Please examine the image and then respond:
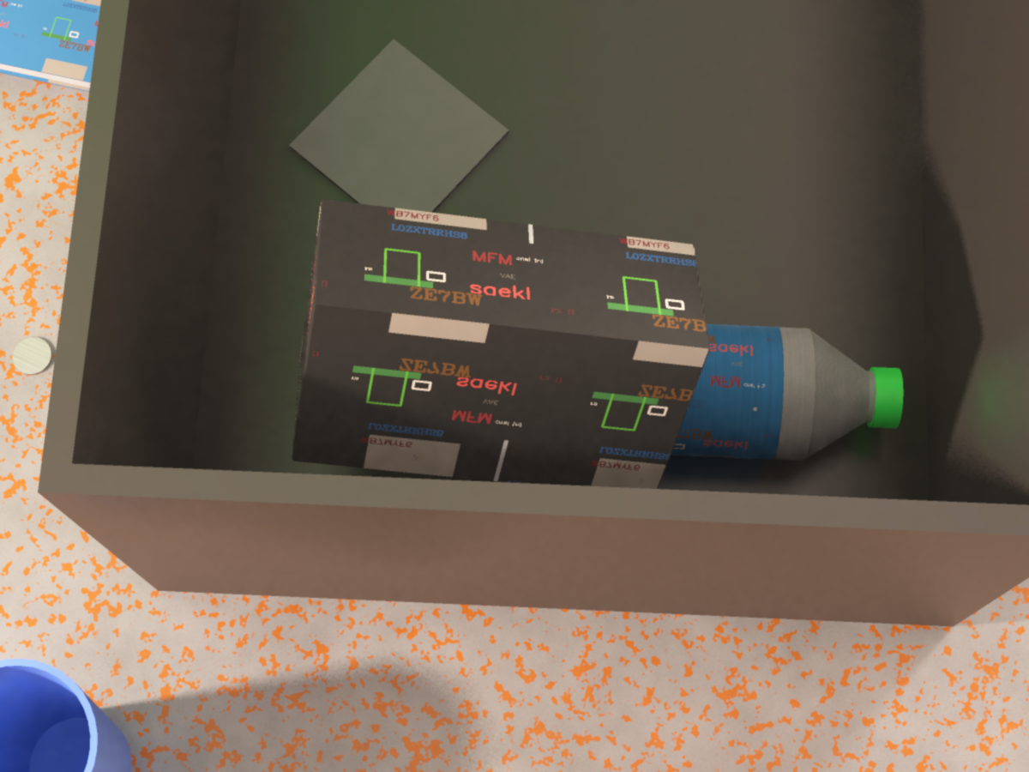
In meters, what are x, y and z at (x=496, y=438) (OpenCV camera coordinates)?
(-0.008, 0.023, 0.749)

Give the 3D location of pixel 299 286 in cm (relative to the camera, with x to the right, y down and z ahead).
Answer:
(-11.4, -5.2, 91.1)

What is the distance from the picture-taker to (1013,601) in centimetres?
86.3

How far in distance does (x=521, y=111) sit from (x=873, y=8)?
205 millimetres

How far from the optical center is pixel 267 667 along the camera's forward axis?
857 mm

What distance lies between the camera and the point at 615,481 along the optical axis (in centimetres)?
77.2

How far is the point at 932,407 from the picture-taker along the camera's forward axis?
34.42 inches

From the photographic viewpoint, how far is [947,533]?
0.652 m

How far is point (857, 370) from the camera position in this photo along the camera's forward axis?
84.5cm

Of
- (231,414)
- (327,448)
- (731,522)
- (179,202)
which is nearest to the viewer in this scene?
(731,522)

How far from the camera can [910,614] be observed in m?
0.831

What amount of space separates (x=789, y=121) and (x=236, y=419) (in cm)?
33.8

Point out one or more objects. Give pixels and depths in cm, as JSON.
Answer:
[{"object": "tile", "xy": [399, 135], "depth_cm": 93.2}, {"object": "coin", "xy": [32, 356], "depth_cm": 90.3}]

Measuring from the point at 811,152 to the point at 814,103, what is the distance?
0.029 m

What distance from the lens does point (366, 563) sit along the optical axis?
77.0 centimetres

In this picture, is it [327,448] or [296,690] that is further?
[296,690]

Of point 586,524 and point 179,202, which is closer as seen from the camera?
point 586,524

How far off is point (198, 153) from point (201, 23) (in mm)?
65
